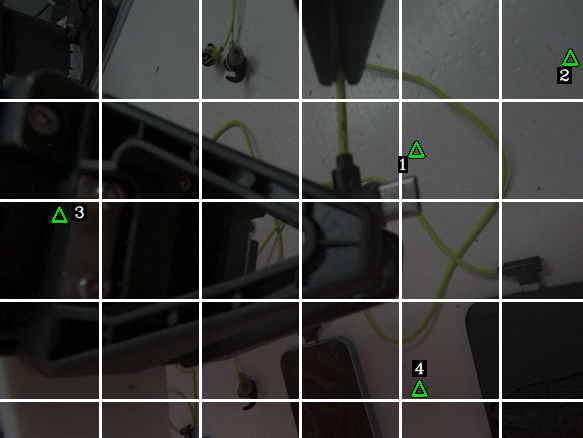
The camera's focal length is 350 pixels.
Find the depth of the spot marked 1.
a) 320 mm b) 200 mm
b
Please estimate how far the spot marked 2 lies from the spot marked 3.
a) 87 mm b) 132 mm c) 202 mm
c
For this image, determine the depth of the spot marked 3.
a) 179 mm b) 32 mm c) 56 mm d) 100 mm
d
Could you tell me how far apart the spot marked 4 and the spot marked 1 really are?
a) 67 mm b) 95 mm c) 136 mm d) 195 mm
c
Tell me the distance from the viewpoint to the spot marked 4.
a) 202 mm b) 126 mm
a
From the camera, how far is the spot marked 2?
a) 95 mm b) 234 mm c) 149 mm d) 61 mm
c
